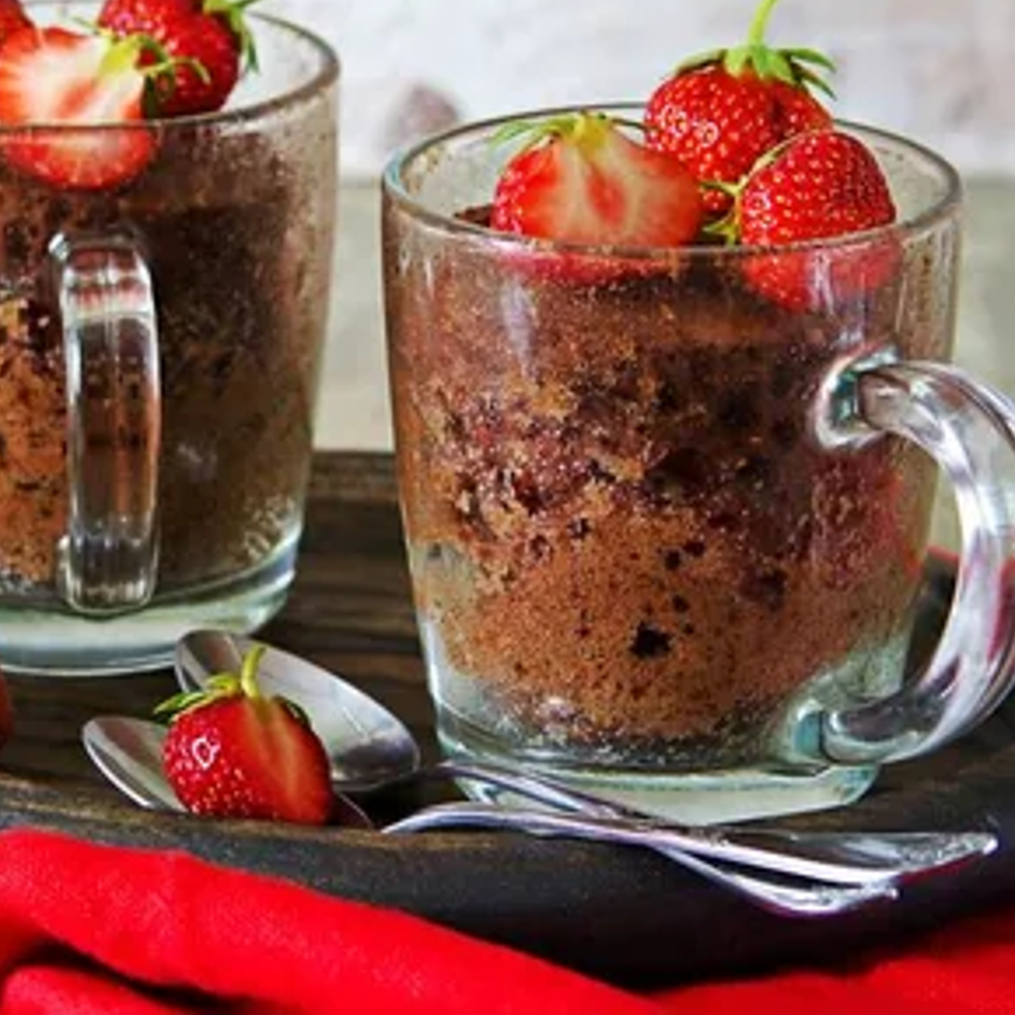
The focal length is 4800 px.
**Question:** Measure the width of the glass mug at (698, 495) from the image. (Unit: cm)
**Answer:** 10.6cm

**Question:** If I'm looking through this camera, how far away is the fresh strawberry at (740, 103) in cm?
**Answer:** 69.2cm

